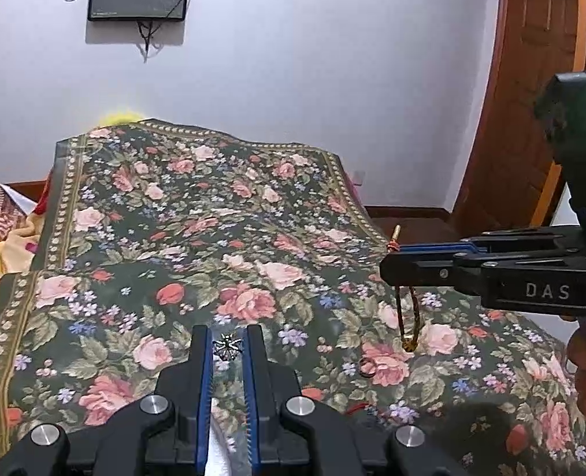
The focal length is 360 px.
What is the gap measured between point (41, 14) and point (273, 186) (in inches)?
48.76

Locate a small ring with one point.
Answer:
(366, 369)

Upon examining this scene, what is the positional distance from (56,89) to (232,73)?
2.547 ft

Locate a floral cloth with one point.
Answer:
(205, 234)

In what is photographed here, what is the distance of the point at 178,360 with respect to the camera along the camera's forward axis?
29.3 centimetres

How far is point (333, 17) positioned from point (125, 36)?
3.151ft

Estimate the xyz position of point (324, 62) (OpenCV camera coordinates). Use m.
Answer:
(0.181, -0.847, 1.581)

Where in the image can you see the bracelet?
(410, 320)

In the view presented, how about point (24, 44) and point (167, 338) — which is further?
point (24, 44)

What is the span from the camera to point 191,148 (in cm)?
83.5

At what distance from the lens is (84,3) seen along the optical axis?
102.0 centimetres

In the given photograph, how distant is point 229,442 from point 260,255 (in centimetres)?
25.0

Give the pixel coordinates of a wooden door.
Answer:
(528, 66)

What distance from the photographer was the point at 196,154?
827 millimetres

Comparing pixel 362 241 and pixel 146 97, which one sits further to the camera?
pixel 146 97

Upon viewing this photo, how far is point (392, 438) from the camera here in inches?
2.77

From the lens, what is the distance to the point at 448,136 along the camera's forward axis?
2122mm

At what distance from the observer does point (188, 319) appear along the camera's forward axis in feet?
1.06

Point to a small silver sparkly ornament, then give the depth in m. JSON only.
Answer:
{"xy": [228, 346], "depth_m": 0.309}

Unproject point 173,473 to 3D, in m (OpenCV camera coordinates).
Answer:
(-0.024, 0.052, 0.062)

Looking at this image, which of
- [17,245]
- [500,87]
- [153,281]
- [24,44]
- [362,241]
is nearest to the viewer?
[153,281]

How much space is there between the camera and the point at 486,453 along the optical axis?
0.778 feet
